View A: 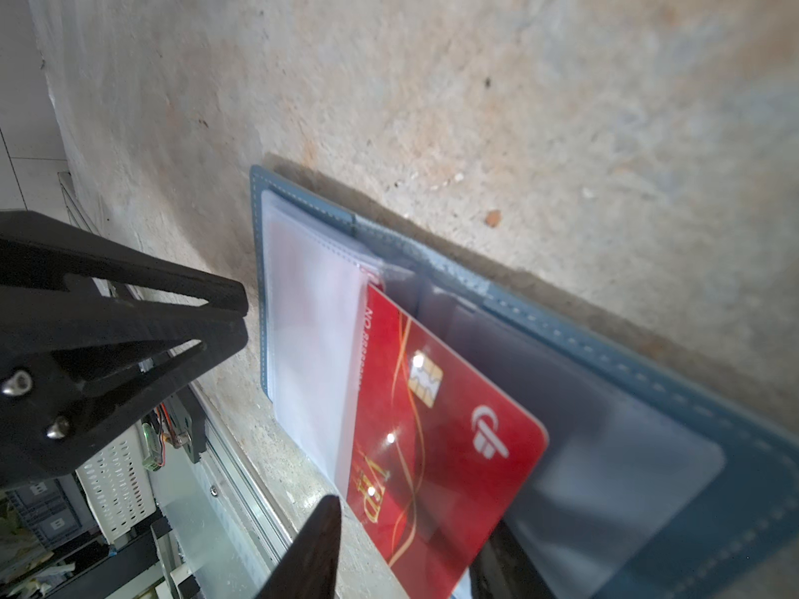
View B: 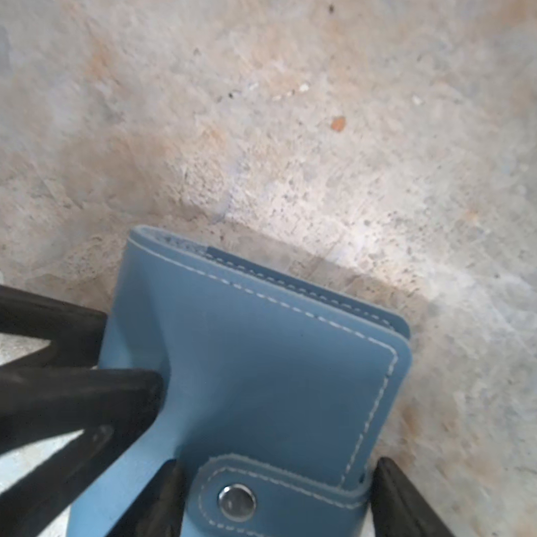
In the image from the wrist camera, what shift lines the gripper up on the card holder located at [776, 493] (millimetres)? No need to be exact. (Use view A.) 61 mm to the right and 41 mm up
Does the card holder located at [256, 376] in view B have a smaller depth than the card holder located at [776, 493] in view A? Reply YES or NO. NO
